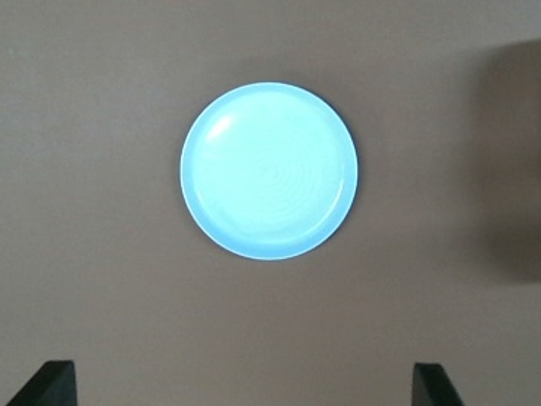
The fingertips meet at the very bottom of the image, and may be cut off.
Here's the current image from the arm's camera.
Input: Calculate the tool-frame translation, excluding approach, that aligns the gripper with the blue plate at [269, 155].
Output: left: 0.1 centimeters; up: 5.0 centimeters
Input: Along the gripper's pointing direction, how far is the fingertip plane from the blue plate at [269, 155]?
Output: 44.6 centimeters
